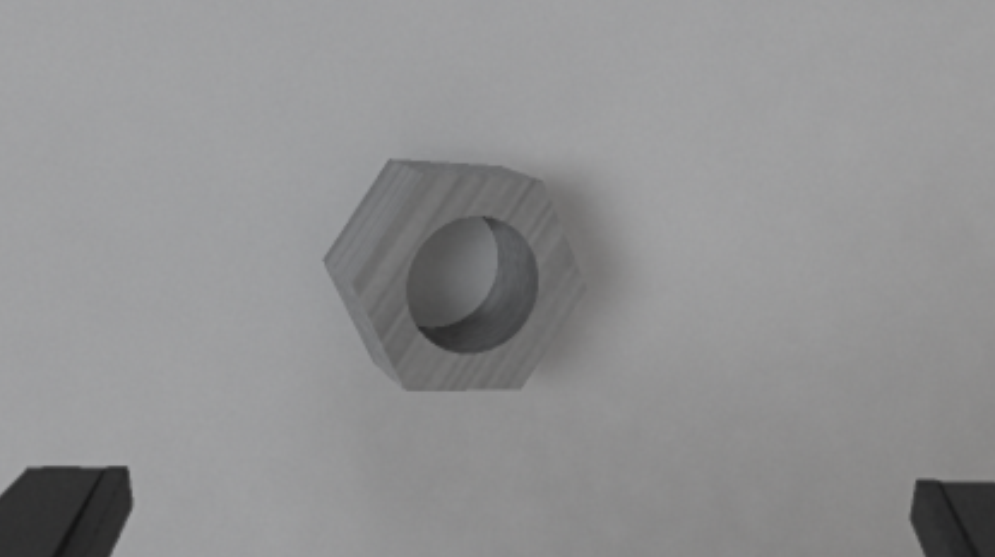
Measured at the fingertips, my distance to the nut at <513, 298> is 5.9 cm.
